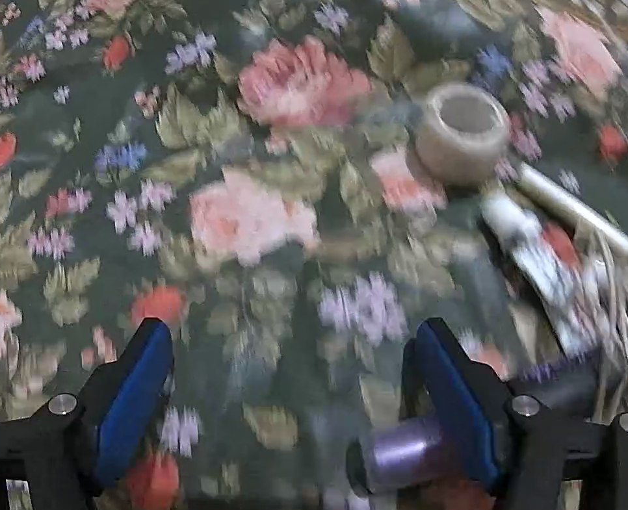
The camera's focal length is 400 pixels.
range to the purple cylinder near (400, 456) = 4 inches
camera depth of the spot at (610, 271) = 5 inches
